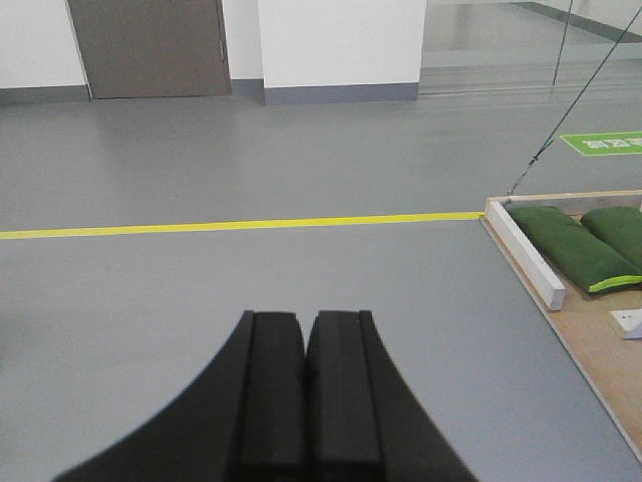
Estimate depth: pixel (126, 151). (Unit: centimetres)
257.2 cm

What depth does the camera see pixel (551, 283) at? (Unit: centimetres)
137.7 cm

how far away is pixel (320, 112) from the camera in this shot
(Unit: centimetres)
297.7 cm

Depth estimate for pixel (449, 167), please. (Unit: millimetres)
2272 mm

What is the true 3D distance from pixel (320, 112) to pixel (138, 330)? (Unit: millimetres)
1918 mm

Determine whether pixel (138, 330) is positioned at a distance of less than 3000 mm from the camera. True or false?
true

